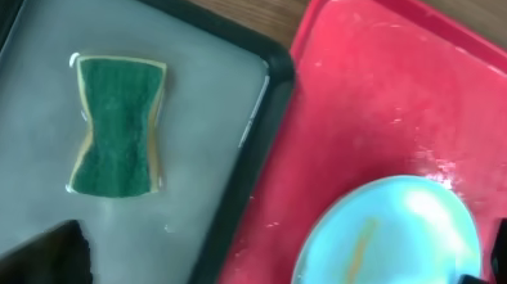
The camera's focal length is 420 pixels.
If the hand keeps moving straight where it points, how far until the fingertips are level with the tray located at (66, 5)? Answer: 20.0 cm.
Gripper-to-tray located at (66, 5) alignment offset, please. Answer: Left: 14.8 cm, then up: 0.4 cm.
How far ahead, along the approach direction, is the white plate located at (389, 253) from the gripper fingers? Answer: 19.3 cm.
hmm, the white plate located at (389, 253)... left of my hand or right? Answer: Right.
How far must the fingertips go to be at the green sponge located at (117, 172)? Answer: 20.3 cm.
up or down in the cam view to aim at the white plate located at (389, 253) Answer: Down.
